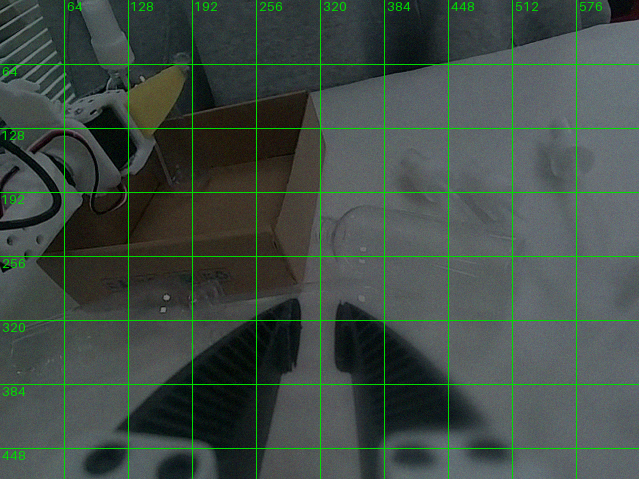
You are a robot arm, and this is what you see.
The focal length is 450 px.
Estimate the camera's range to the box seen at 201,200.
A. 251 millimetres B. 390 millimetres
B

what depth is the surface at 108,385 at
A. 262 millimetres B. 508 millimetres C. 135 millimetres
A

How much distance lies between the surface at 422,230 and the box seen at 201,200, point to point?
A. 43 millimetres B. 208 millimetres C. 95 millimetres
B

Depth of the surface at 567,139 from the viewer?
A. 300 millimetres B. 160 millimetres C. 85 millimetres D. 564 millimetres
A

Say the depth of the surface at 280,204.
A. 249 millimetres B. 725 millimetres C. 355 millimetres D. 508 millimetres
C

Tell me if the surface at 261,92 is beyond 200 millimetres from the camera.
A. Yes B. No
A

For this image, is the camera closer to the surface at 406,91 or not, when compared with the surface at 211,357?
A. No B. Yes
A

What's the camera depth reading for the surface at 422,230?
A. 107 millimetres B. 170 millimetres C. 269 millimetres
C

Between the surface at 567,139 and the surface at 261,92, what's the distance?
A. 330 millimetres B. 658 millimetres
A

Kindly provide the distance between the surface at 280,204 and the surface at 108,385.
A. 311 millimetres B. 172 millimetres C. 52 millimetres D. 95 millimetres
B

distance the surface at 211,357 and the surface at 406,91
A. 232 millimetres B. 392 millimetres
B

